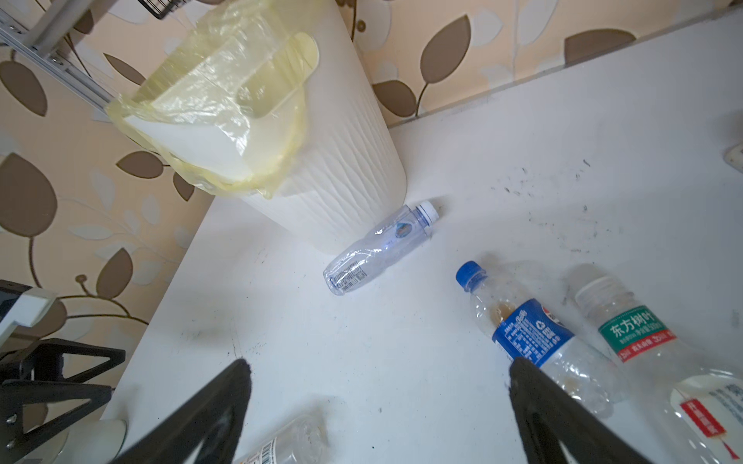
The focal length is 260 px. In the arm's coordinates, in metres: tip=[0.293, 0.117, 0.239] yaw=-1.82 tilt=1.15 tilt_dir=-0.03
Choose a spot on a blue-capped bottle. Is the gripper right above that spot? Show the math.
Blue-capped bottle: pixel (517, 323)
Where the gripper would land: (480, 414)
Offset right in the picture ≈ 0.055 m
Offset up in the picture ≈ 0.060 m
Picture right, in the arm's axes = (cos(yaw), sin(yaw)) = (cos(-1.82), sin(-1.82)) = (-0.247, -0.969)
Picture up, in the arm's axes = (-sin(yaw), cos(yaw)) = (0.969, -0.247)
Move = offset right × picture right + offset up × picture up = 0.055 × (-0.247, -0.969) + 0.060 × (0.969, -0.247) = (0.045, -0.068) m
Target = tip + move = (0.293, 0.117) + (0.045, -0.068) = (0.338, 0.049) m
Length of the move = √(0.045² + (-0.068)²) = 0.082 m
Lined up (within 0.02 m)? 0.082 ≥ 0.02, so no
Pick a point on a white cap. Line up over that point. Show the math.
White cap: pixel (427, 208)
Where the gripper would land: (480, 414)
Offset right in the picture ≈ -0.015 m
Offset up in the picture ≈ 0.220 m
Picture right, in the arm's axes = (cos(yaw), sin(yaw)) = (cos(-1.82), sin(-1.82)) = (-0.247, -0.969)
Picture up, in the arm's axes = (-sin(yaw), cos(yaw)) = (0.969, -0.247)
Move = offset right × picture right + offset up × picture up = -0.015 × (-0.247, -0.969) + 0.220 × (0.969, -0.247) = (0.217, -0.040) m
Target = tip + move = (0.293, 0.117) + (0.217, -0.040) = (0.510, 0.077) m
Length of the move = √(0.217² + (-0.040)²) = 0.221 m
Lined up to begin with (within 0.02 m)? 0.221 ≥ 0.02, so no
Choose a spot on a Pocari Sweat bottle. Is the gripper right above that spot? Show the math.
Pocari Sweat bottle: pixel (396, 237)
Where the gripper would land: (480, 414)
Offset right in the picture ≈ -0.062 m
Offset up in the picture ≈ 0.188 m
Picture right, in the arm's axes = (cos(yaw), sin(yaw)) = (cos(-1.82), sin(-1.82)) = (-0.247, -0.969)
Picture up, in the arm's axes = (-sin(yaw), cos(yaw)) = (0.969, -0.247)
Move = offset right × picture right + offset up × picture up = -0.062 × (-0.247, -0.969) + 0.188 × (0.969, -0.247) = (0.197, 0.014) m
Target = tip + move = (0.293, 0.117) + (0.197, 0.014) = (0.490, 0.131) m
Length of the move = √(0.197² + 0.014²) = 0.197 m
Lined up (within 0.02 m)? 0.197 ≥ 0.02, so no
